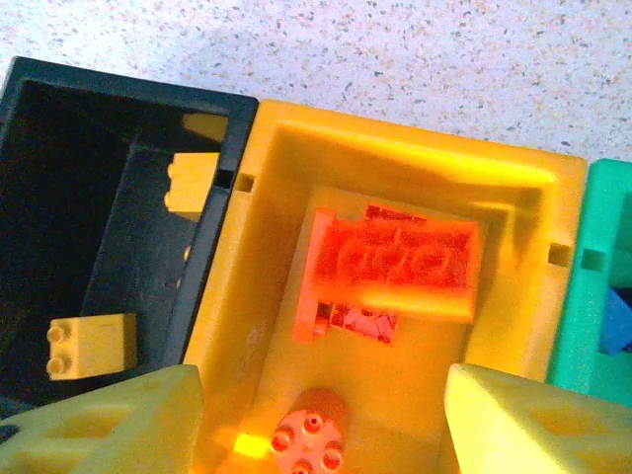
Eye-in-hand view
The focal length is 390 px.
Q: If the blurred orange-red brick @ (389, 267) is tapped gently on its right side as the camera sees it, so it shifts a bit, are the blue brick @ (616, 325) and the blurred orange-red brick @ (389, 267) further apart or closer together afterwards?
(A) further apart
(B) closer together
A: A
Q: In the camera image, is it false that the blue brick @ (616, 325) isn't on the blurred orange-red brick @ (389, 267)'s left?
(A) no
(B) yes
A: A
